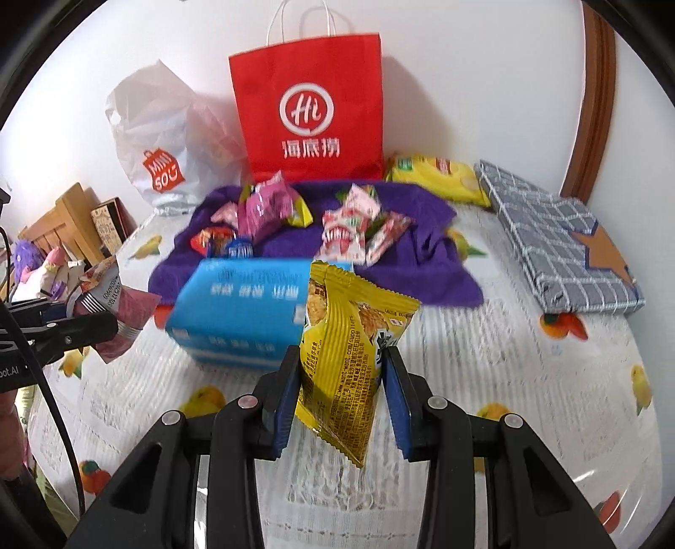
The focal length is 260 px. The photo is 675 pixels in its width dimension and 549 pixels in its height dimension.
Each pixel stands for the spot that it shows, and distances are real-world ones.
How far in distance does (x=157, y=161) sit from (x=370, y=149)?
0.38 metres

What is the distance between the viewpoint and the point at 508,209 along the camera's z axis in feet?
0.99

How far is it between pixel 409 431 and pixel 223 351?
0.565 feet

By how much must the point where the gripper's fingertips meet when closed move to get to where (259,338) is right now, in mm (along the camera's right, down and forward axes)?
(-60, -1, 45)

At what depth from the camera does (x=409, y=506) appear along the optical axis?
0.418 feet

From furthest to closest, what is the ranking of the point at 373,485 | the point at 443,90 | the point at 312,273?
the point at 443,90, the point at 373,485, the point at 312,273

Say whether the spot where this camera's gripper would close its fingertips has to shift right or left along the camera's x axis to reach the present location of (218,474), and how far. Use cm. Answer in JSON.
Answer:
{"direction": "left", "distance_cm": 3.1}

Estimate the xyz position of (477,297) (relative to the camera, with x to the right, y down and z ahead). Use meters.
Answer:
(0.143, 0.010, 0.251)

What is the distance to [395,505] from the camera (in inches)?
5.09

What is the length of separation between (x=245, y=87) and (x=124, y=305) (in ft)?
1.18

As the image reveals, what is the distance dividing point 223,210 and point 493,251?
0.40 metres

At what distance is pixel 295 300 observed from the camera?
0.624ft

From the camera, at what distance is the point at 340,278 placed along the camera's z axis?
3.92 inches

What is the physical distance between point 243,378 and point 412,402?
178 mm

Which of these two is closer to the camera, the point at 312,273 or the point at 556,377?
the point at 312,273

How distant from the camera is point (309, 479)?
147 mm

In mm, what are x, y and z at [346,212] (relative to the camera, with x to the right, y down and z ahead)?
(5, -89, 299)

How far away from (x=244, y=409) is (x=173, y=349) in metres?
0.22

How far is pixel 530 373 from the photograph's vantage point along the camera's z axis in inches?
7.40

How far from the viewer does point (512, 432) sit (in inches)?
2.25

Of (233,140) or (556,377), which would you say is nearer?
(556,377)

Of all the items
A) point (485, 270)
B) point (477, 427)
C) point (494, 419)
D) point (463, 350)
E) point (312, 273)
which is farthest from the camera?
point (485, 270)

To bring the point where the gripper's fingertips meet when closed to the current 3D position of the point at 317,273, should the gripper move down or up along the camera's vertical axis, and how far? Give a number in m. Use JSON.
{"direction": "up", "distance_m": 0.042}

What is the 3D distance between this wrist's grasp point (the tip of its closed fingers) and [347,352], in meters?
0.04

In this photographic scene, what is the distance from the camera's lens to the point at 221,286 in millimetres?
203

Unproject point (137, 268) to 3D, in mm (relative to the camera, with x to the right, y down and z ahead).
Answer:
(-340, -31, 331)

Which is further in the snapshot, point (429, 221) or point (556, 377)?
point (429, 221)
